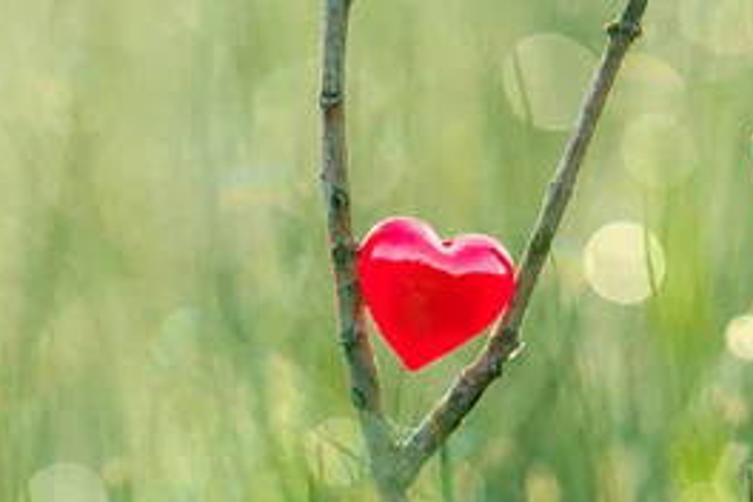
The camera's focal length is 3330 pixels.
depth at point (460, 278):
16.9 inches
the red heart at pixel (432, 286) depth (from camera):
16.9 inches
